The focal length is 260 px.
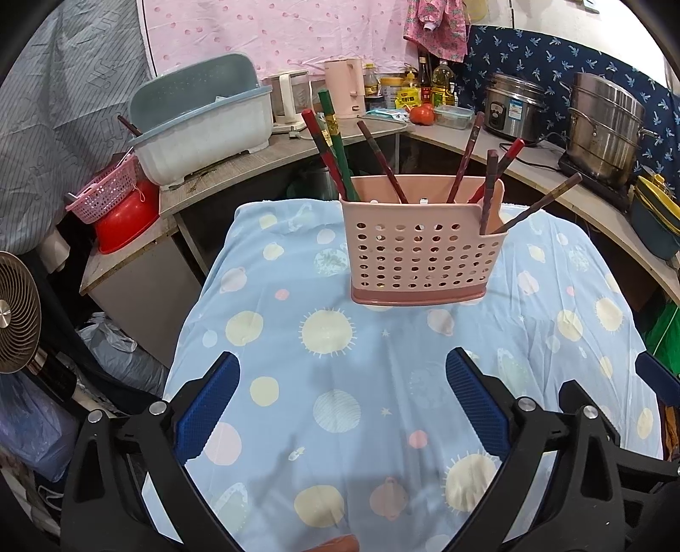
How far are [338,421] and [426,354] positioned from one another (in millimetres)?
120

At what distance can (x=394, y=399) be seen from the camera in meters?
0.24

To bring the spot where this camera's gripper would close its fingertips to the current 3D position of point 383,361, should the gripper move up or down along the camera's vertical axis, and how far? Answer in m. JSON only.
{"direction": "down", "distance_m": 0.060}

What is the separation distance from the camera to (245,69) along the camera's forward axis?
57.3cm

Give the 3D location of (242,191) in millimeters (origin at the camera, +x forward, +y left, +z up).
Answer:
(864, 352, 305)

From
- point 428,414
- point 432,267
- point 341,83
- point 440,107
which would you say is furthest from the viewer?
point 440,107

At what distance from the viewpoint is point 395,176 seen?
27.1 centimetres

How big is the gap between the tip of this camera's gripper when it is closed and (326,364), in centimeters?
16.2

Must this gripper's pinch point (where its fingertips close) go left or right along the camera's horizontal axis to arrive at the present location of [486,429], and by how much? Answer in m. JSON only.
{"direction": "right", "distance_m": 0.051}

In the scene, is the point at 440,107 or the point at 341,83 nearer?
the point at 341,83

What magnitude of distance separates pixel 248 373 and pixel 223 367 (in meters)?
0.21

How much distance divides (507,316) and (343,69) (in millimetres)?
916

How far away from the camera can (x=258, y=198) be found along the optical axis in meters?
0.94

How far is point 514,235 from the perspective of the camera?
384 mm

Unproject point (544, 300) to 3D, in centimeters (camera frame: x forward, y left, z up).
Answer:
(29.3, -29.4, -3.6)

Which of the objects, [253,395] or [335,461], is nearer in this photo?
[335,461]

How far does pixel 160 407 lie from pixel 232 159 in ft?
2.40

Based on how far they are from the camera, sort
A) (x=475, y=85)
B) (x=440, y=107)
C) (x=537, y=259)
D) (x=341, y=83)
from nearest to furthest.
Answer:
(x=537, y=259)
(x=341, y=83)
(x=440, y=107)
(x=475, y=85)

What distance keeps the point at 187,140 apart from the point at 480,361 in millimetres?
730

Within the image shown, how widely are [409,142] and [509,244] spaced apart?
68.9cm

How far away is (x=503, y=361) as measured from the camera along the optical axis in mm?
249

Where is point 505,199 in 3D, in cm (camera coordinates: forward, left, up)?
(68.1, -51.8, 24.0)

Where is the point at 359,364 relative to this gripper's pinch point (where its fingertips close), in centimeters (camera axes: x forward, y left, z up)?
(14.4, -2.1, -6.3)

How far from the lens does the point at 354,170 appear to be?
35.38 inches

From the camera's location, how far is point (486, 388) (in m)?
0.07

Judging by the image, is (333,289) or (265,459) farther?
(333,289)

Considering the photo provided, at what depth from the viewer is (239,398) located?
0.25 metres
